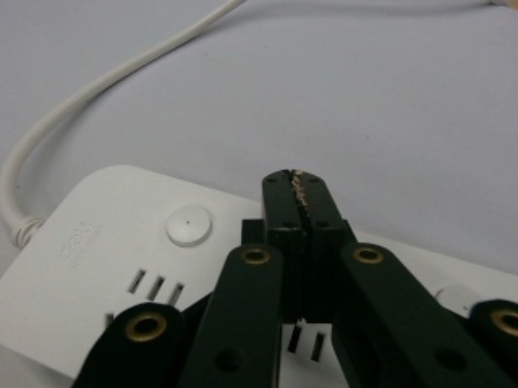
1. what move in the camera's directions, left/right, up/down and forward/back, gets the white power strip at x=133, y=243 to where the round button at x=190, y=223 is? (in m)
Right 0.017 metres, then up 0.006 metres, then forward 0.003 metres
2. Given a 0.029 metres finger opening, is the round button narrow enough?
Yes
